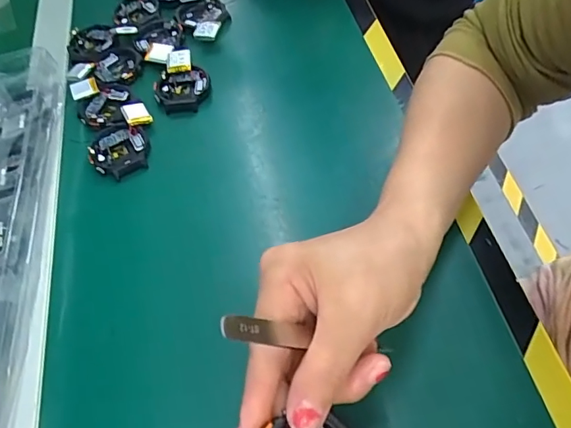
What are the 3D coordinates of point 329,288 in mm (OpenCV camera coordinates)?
(19, 32, 213)

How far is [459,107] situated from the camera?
1.017 feet

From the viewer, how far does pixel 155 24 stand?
0.475 meters

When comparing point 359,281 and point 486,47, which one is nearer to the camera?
point 359,281

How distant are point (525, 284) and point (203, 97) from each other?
37.0 cm

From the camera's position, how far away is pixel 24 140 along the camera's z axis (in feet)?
1.279

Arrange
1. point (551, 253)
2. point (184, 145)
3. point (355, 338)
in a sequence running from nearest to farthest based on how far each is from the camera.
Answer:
point (355, 338) → point (184, 145) → point (551, 253)

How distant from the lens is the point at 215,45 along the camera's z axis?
458mm

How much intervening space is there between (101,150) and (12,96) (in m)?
0.120

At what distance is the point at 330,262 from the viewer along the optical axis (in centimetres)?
22.0

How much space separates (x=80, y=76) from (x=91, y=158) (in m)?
0.098

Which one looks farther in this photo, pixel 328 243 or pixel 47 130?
pixel 47 130

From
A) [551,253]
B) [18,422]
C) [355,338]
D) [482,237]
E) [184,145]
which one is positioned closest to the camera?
[355,338]

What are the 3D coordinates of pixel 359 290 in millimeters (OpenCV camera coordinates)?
(32, 33, 212)

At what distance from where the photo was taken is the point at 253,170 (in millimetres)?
378

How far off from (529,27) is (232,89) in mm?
241

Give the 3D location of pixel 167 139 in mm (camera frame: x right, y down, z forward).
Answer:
(-99, -62, 401)

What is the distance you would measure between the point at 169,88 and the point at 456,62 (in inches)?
9.36

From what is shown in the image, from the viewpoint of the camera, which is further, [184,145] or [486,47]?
[184,145]

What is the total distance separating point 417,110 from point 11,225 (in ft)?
0.984

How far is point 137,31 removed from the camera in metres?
0.467

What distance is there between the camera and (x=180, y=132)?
1.336 feet

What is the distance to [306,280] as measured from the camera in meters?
0.217
